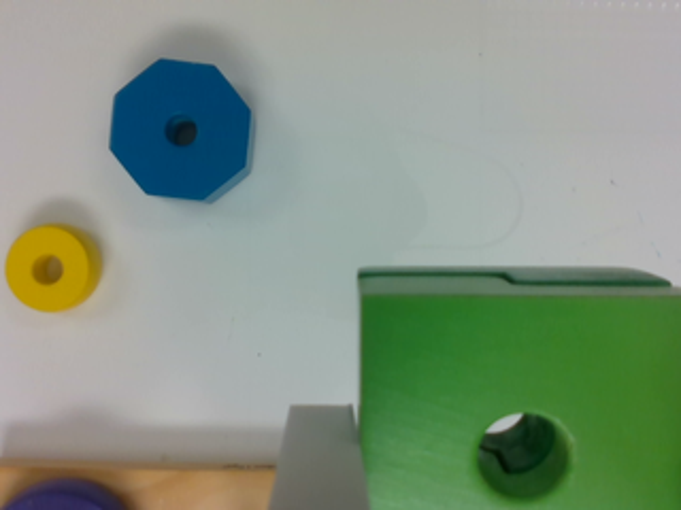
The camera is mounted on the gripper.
Q: What's the length of the vector from the point at (637, 205) to the point at (618, 451)?
A. 5.8 inches B. 8.2 inches C. 4.0 inches D. 11.7 inches
A: D
Q: In this picture, how far from the camera is the point at (377, 66)?
A. 7.6 inches B. 14.4 inches
A: B
Q: The point at (233, 245) vs the point at (571, 451): is the first one farther from the camera?
A. No B. Yes
A: B
Q: Estimate how far from the lens the point at (618, 451) is.
A. 4.3 inches B. 7.4 inches
A: A
Q: distance from the point at (233, 245) to the point at (377, 66)?
A. 5.1 inches B. 14.4 inches C. 10.2 inches D. 7.2 inches
A: A
Q: How far does the camera sit from the point at (26, 168)?
A. 10.0 inches B. 7.0 inches C. 14.2 inches
A: C
Q: How far away does the point at (650, 192) sit from the point where this was shot?
A. 7.9 inches B. 14.7 inches C. 51.3 inches D. 27.5 inches
A: B
